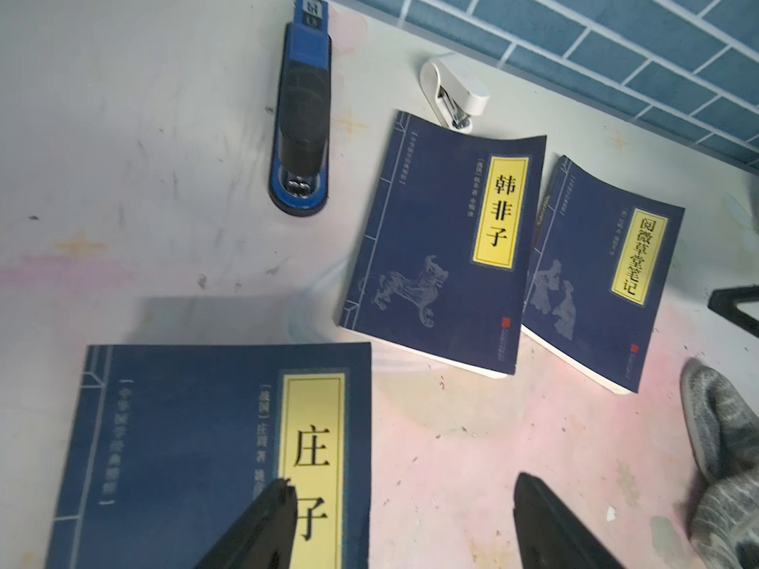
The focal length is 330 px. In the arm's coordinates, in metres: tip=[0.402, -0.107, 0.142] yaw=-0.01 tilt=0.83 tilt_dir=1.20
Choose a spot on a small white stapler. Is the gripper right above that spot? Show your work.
Small white stapler: pixel (454, 94)
Where the gripper would land: (356, 451)
Error right in the image ≈ 0.082 m
Error up in the image ≈ 0.251 m
Image right, in the arm's axes = (cos(yaw), sin(yaw)) = (cos(-0.01), sin(-0.01)) = (1.000, -0.010)
Image up, in the arm's axes = (-sin(yaw), cos(yaw)) = (0.010, 1.000)
Move = error right × image right + error up × image up = 0.082 × (1.000, -0.010) + 0.251 × (0.010, 1.000) = (0.085, 0.250) m
Goal = tip + move = (0.402, -0.107) + (0.085, 0.250) = (0.487, 0.143) m
Length of the move = √(0.085² + 0.250²) = 0.264 m
Lined up (within 0.02 m)? 0.264 ≥ 0.02, so no
